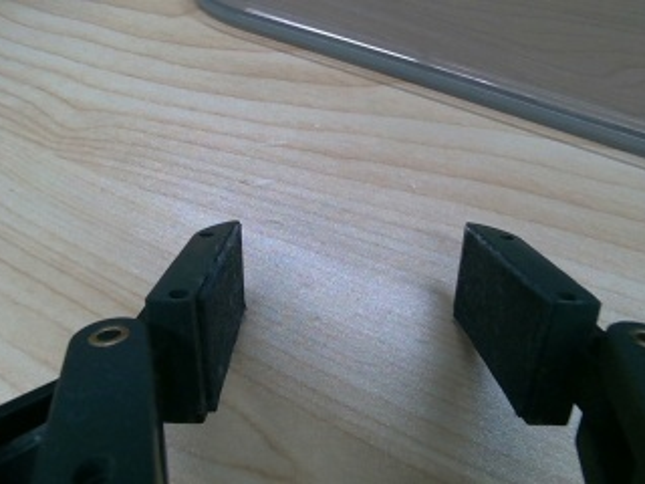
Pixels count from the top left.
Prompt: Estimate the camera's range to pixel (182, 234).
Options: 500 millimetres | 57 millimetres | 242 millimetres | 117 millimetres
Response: 117 millimetres

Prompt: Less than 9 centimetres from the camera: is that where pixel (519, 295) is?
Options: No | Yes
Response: Yes

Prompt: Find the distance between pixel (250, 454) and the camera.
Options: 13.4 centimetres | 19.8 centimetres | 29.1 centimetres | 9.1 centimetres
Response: 9.1 centimetres

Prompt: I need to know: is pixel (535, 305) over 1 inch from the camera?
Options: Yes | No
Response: Yes

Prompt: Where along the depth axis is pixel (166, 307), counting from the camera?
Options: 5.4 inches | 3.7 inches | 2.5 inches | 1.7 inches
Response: 2.5 inches

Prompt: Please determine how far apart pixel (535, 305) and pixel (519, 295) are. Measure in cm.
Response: 0.5 centimetres

